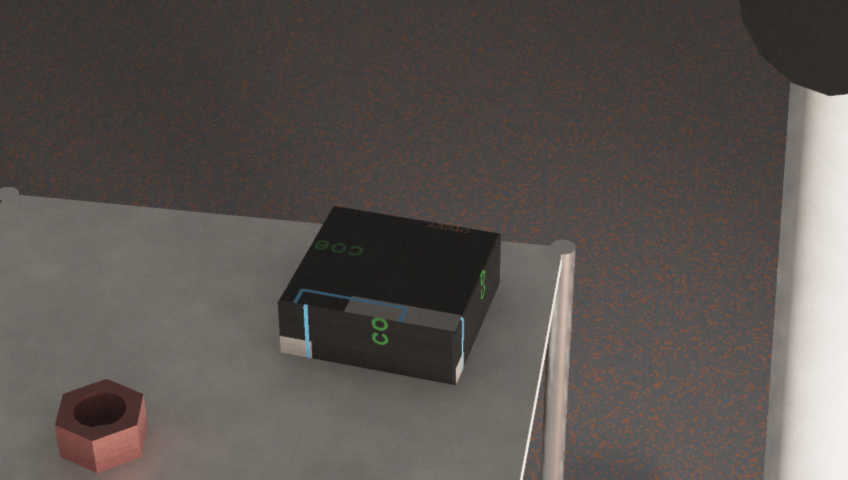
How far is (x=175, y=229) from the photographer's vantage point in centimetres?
84.4

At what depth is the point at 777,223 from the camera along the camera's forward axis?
1934 millimetres

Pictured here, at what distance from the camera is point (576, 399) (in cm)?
170.8

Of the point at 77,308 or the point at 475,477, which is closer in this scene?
the point at 475,477

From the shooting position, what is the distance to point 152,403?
74.5 cm

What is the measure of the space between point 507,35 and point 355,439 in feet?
5.162

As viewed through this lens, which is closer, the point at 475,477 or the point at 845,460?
the point at 475,477

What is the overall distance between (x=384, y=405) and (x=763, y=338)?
43.00 inches

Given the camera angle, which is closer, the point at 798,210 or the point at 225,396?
the point at 225,396

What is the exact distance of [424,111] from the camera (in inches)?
83.38

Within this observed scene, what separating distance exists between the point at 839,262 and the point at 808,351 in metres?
0.058

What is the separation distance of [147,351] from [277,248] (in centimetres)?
8.9

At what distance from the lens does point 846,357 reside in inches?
35.06

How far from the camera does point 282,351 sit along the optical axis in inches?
30.30

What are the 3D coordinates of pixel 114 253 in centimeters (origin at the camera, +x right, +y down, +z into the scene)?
(-14.0, 0.6, 82.9)

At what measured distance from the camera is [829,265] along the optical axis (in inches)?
34.01

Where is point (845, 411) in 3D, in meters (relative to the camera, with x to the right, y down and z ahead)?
(0.210, 0.085, 0.909)

